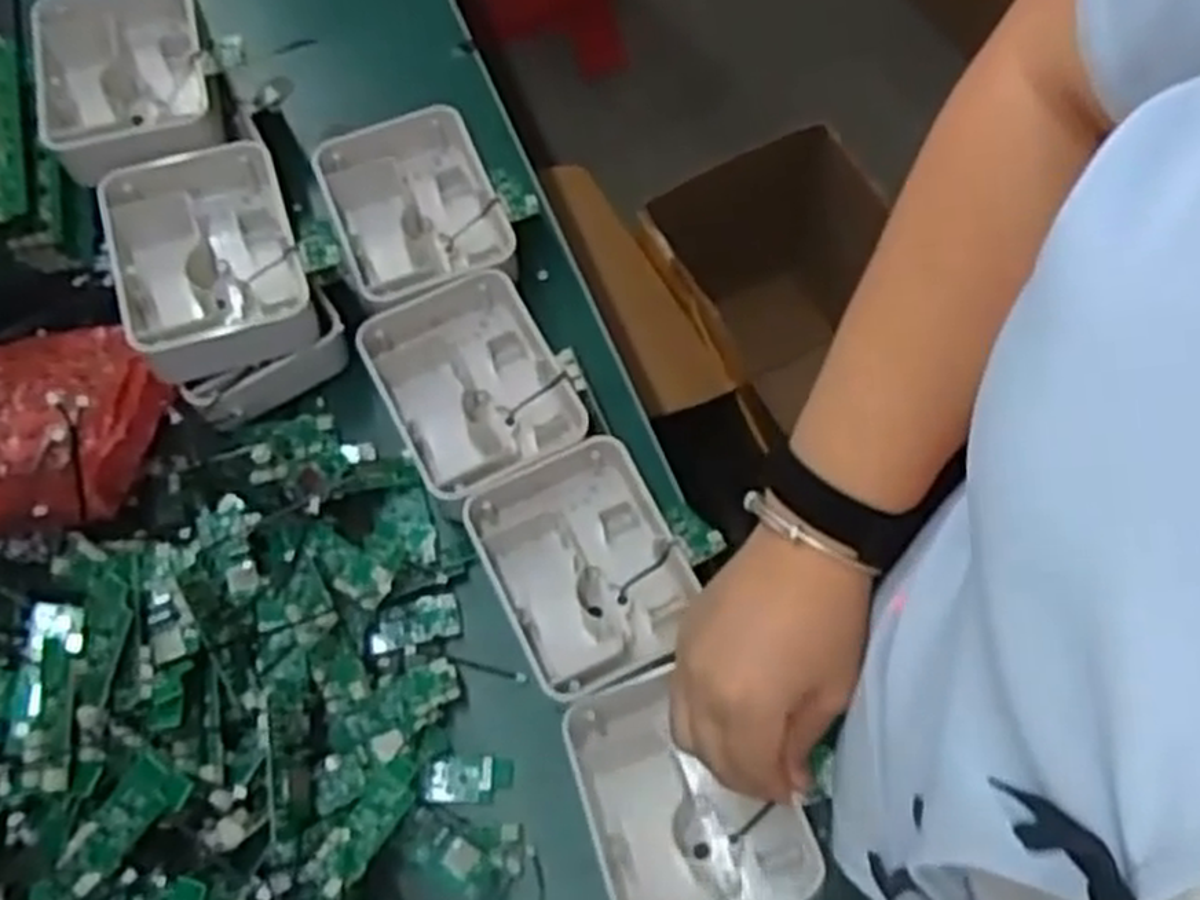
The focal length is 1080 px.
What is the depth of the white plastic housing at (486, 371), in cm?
64.0
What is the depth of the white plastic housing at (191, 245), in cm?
62.0
